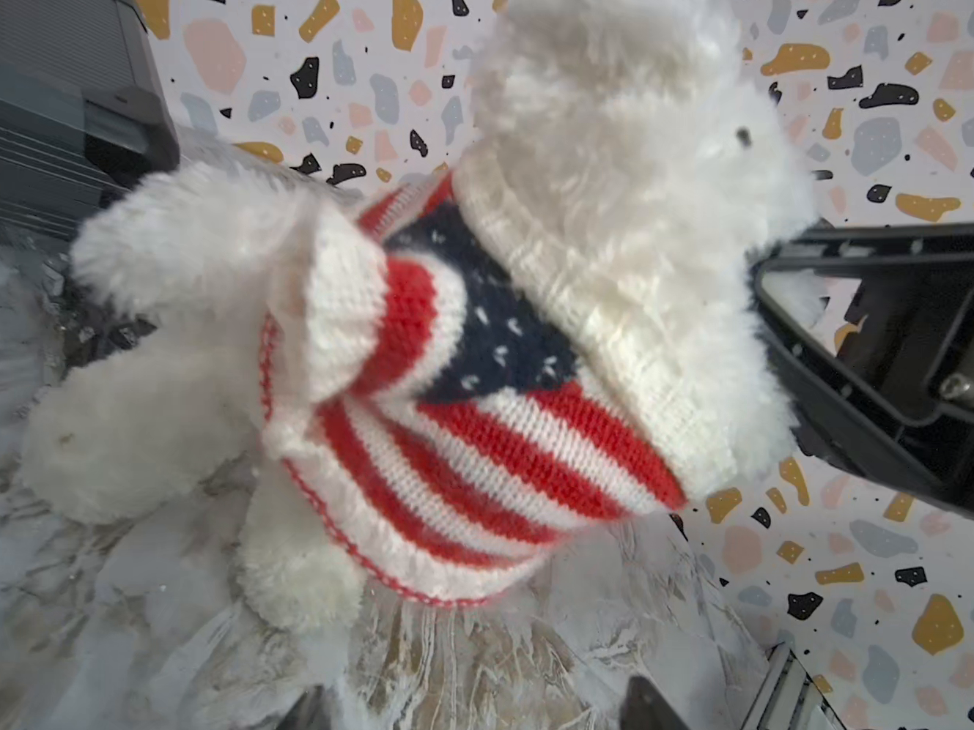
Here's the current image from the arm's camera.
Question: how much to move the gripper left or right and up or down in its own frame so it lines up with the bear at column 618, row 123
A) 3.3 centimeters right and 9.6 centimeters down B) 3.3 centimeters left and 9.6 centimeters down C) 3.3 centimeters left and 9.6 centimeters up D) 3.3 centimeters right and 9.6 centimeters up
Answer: D)

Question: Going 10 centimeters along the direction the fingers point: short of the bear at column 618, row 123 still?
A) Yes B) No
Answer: B)

